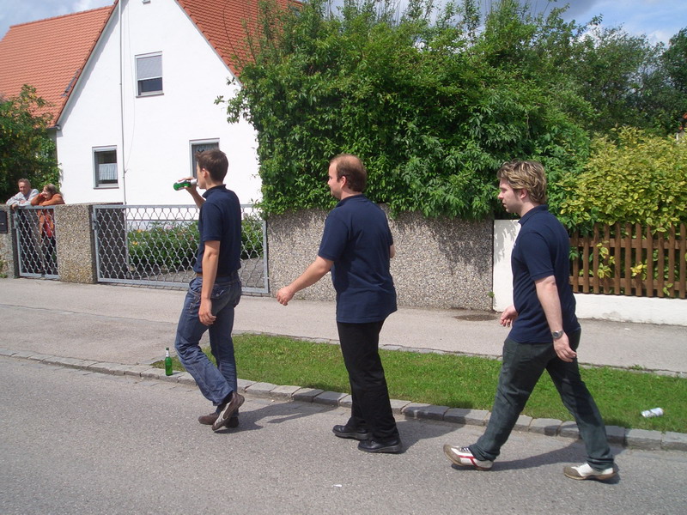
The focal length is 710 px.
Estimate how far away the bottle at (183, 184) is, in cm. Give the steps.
Edges: (172, 186), (197, 182)
Physical size ≈ 16.6 cm
Size in the image = √((197 − 172)² + (186 − 182)²) = 25 px
Distance from the camera = focal length × physical size ÷ size in the image = 710 × 16.6 ÷ 25 = 471.4 cm
